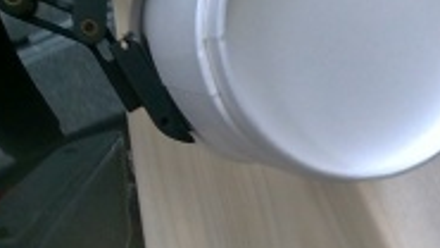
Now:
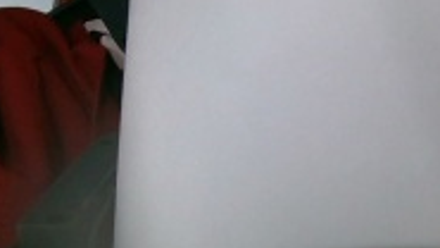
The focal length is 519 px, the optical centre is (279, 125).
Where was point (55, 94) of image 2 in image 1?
out of view
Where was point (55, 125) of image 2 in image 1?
out of view
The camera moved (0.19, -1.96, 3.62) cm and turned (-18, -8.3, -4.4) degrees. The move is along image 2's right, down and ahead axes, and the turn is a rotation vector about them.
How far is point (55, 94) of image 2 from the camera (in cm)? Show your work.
Match in image 1: out of view, so can't triangulate
Depth by eye ≈ 28.7 cm
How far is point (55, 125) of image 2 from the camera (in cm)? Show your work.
Match in image 1: out of view, so can't triangulate
Depth by eye ≈ 27.4 cm
